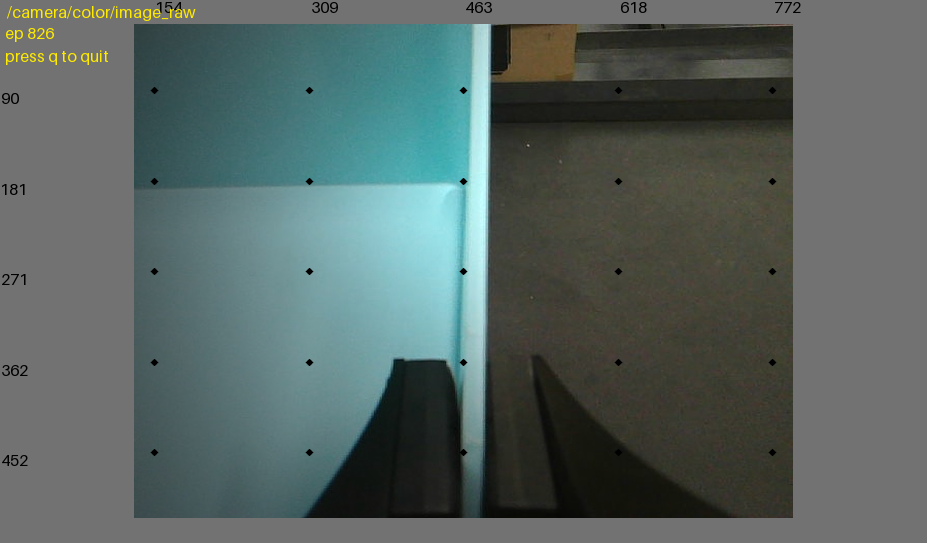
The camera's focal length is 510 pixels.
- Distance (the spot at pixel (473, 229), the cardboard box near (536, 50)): 0.759 m.
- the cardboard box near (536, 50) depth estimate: 0.812 m.
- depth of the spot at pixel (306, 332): 0.218 m.
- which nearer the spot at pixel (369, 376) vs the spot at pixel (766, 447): The spot at pixel (369, 376).
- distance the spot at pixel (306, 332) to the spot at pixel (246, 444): 0.049 m.
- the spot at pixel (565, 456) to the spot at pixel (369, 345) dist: 0.151 m.
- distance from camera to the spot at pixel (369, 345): 0.219 m.
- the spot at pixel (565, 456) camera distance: 0.079 m.
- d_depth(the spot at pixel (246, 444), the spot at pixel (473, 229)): 0.076 m.
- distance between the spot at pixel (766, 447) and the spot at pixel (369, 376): 0.440 m.
